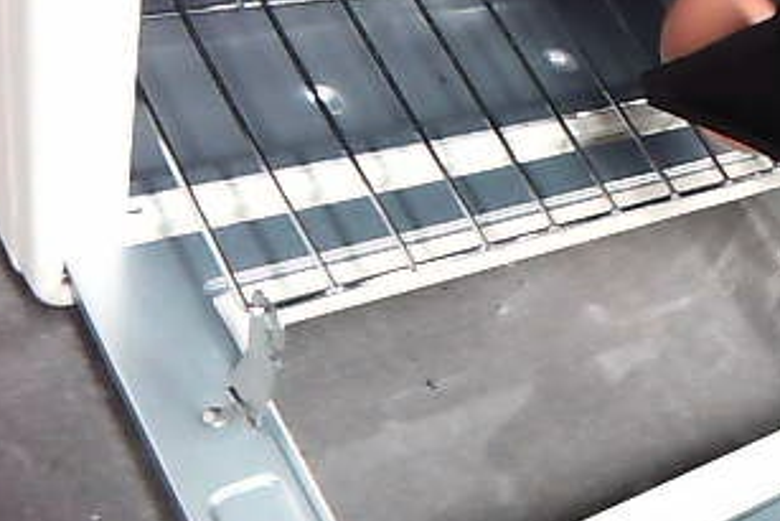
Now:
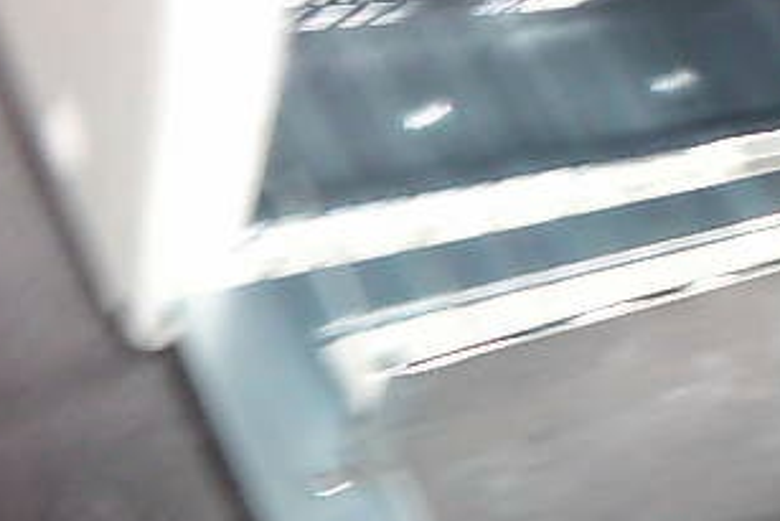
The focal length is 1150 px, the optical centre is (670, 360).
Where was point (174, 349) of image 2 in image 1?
[76, 306]
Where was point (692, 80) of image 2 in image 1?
[573, 51]
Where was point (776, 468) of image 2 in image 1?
[655, 404]
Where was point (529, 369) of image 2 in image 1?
[418, 321]
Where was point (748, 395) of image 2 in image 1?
[629, 339]
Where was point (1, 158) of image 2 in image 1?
out of view
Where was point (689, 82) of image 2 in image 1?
[570, 54]
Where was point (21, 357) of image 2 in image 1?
out of view
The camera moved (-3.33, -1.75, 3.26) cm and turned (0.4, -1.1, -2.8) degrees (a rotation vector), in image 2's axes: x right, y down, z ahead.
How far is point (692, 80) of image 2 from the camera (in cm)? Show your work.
Same point in image 1: (573, 51)
Lens distortion: small
Corrected for the turn = (573, 51) rotated by (-0.4, 1.1, 2.8) degrees = (610, 56)
Disparity in x = 610 - 692 = -82 px
Pixels from centre = 610 - 670 = -60 px
Depth = (focal length × move right - pixels from centre × move ahead) / disparity = (1150 × (-3.33) - (-60) × 3.26) / (-82) = (-3829.5 - (-195.6)) / (-82) = -3633.9 / (-82) = 44.3 cm
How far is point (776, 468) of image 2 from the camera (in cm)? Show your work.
Same point in image 1: (655, 404)
Lens distortion: small
Corrected for the turn = (655, 404) rotated by (-0.4, 1.1, 2.8) degrees = (675, 412)
Disparity in x = 675 - 776 = -101 px
Pixels from centre = 675 - 670 = 5 px
Depth = (focal length × move right - pixels from centre × move ahead) / disparity = (1150 × (-3.33) - 5 × 3.26) / (-101) = (-3829.5 - 16.3) / (-101) = -3845.8 / (-101) = 38.1 cm
